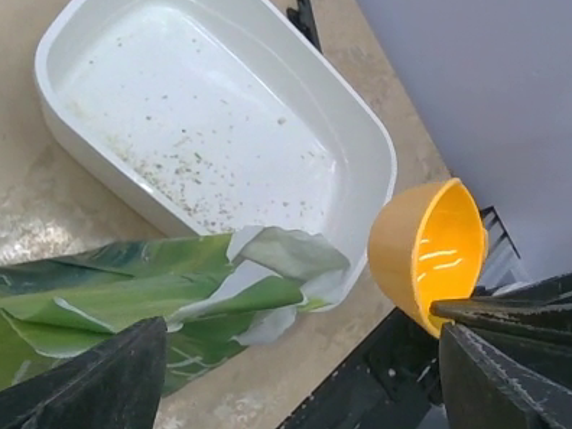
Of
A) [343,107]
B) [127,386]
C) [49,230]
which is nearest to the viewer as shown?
[127,386]

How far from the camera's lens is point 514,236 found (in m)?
0.885

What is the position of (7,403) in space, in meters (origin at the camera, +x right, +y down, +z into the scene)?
(-0.043, 0.030, 0.090)

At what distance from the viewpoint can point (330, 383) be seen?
24.03 inches

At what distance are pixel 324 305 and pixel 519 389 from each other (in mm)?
253

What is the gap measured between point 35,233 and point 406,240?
374mm

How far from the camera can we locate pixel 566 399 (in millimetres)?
87

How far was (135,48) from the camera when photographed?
0.595m

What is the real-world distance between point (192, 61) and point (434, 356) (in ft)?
1.516

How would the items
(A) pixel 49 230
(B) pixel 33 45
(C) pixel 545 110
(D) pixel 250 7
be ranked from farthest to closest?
1. (C) pixel 545 110
2. (D) pixel 250 7
3. (B) pixel 33 45
4. (A) pixel 49 230

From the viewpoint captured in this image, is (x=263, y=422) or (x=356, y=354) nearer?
(x=263, y=422)

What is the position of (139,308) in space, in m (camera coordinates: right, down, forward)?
(-0.049, 0.032, 0.192)

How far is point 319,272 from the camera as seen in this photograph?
36.5 cm

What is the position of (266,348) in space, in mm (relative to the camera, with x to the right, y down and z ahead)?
(-19, 139, 582)

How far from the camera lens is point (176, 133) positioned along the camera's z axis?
1.951 ft

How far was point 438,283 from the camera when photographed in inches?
9.79

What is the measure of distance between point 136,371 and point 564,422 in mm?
87

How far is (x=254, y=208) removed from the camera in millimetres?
624

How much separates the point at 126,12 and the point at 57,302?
1.586 feet

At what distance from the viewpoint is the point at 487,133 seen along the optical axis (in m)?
0.843

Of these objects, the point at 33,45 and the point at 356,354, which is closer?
the point at 33,45

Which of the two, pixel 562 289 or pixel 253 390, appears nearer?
pixel 562 289

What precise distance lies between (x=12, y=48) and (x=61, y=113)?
12.8 cm
